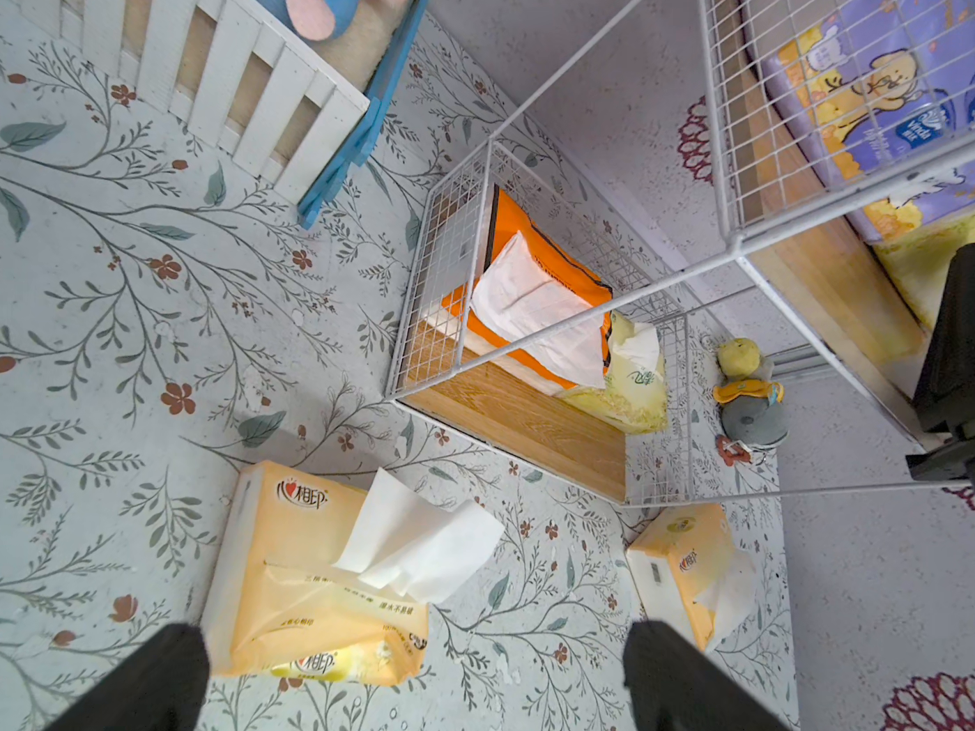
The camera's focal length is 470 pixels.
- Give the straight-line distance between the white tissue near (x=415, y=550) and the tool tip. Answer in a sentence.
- From the fingertips, the distance to the white tissue near (x=415, y=550) comes to 6.0in.
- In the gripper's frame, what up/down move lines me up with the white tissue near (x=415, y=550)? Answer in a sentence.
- The up/down move of the end effector in its own frame that lines it up with the white tissue near (x=415, y=550) is 3.8in down.
